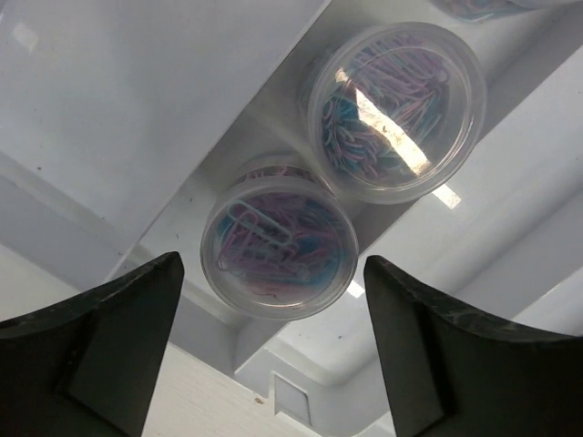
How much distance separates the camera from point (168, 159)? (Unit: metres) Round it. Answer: About 0.17 metres
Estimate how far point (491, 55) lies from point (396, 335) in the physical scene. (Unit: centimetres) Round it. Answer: About 13 centimetres
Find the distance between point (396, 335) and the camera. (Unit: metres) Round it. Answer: About 0.11 metres
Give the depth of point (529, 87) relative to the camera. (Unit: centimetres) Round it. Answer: About 14 centimetres
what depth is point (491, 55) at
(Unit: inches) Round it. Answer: About 6 inches
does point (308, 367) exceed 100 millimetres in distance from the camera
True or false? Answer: True
